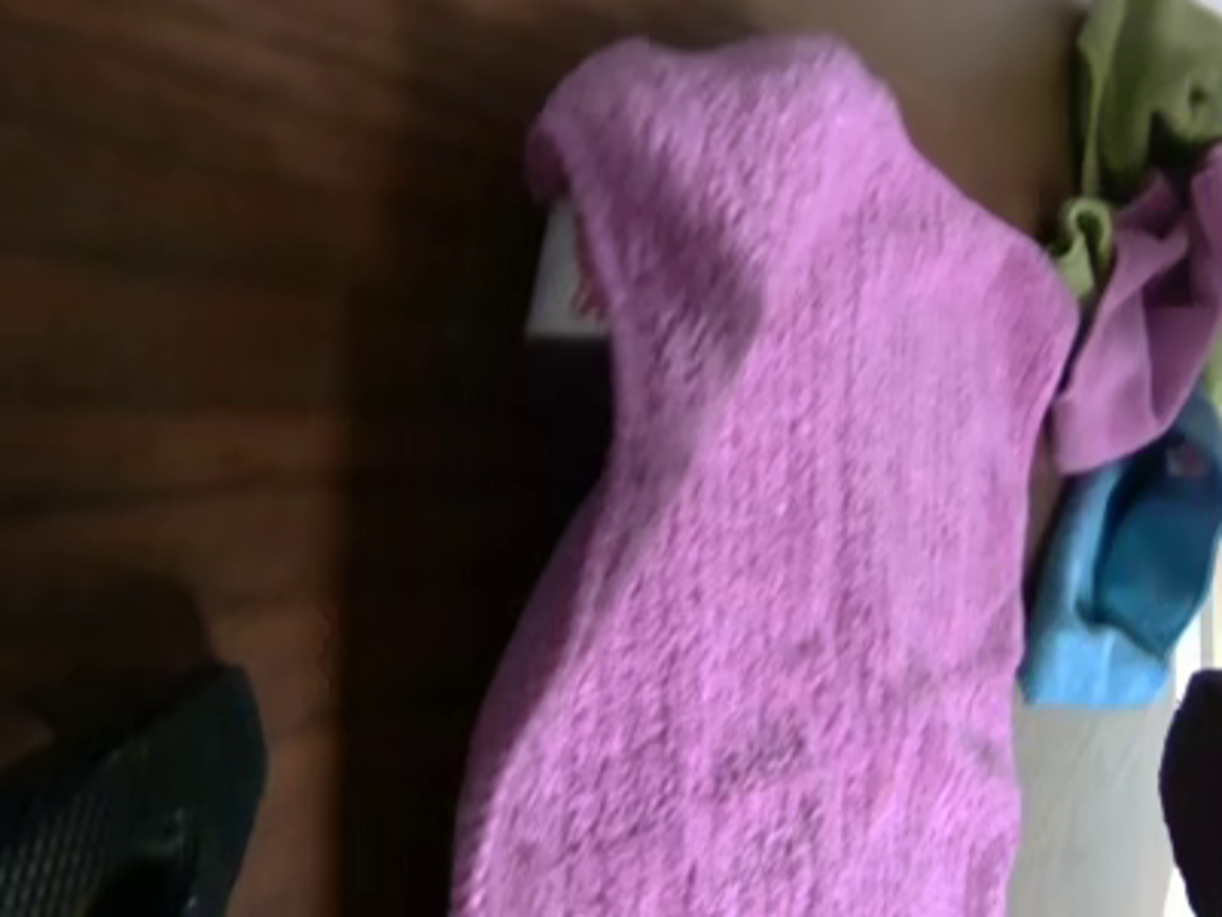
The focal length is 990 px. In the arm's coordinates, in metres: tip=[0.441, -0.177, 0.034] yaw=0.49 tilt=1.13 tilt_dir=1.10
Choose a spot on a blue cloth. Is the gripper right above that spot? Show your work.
Blue cloth: at (1147, 507)
Going straight down, the gripper lands at: (374, 666)
Gap right in the picture ≈ 0.438 m
Gap up in the picture ≈ 0.002 m
Picture right, in the arm's axes = (cos(yaw), sin(yaw)) = (cos(0.49), sin(0.49)) = (0.882, 0.471)
Picture up, in the arm's axes = (-sin(yaw), cos(yaw)) = (-0.471, 0.882)
Move = gap right × picture right + gap up × picture up = 0.438 × (0.882, 0.471) + 0.002 × (-0.471, 0.882) = (0.385, 0.208) m
New position = tip + move = (0.441, -0.177) + (0.385, 0.208) = (0.826, 0.031) m
Length of the move = √(0.385² + 0.208²) = 0.438 m
Lined up (within 0.02 m)? 0.438 ≥ 0.02, so no
